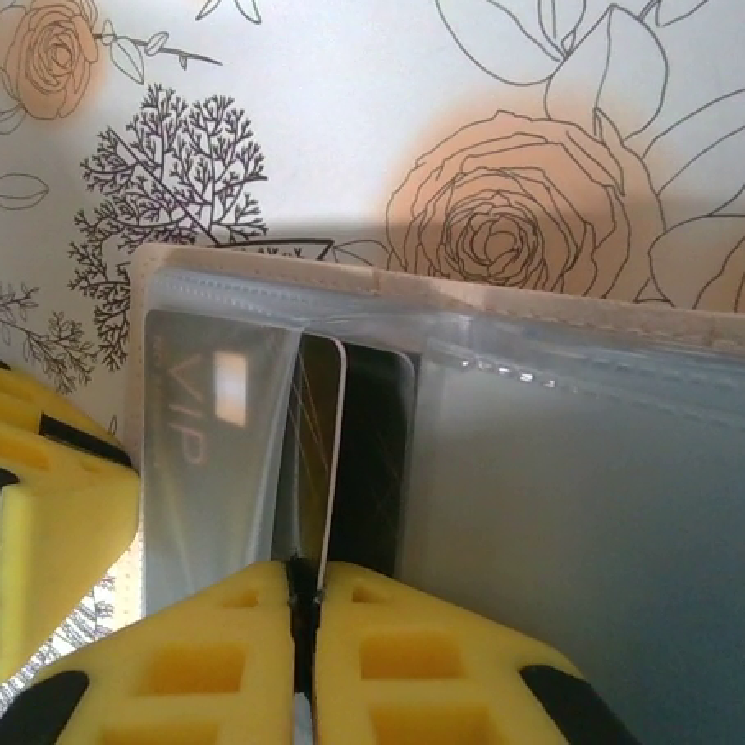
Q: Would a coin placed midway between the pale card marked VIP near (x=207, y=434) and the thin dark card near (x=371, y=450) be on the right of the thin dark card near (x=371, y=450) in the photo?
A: no
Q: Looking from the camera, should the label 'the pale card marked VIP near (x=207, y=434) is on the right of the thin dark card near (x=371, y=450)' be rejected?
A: yes
